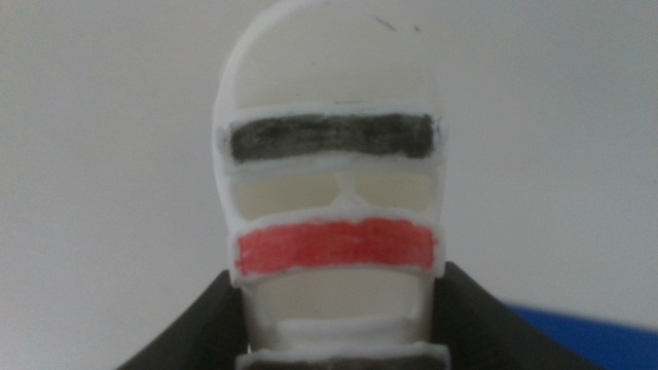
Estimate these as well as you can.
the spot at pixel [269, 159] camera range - 103 mm
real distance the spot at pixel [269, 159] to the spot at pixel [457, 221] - 162 mm
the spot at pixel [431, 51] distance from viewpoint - 222 mm
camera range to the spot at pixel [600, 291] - 269 mm
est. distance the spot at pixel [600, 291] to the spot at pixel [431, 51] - 171 mm
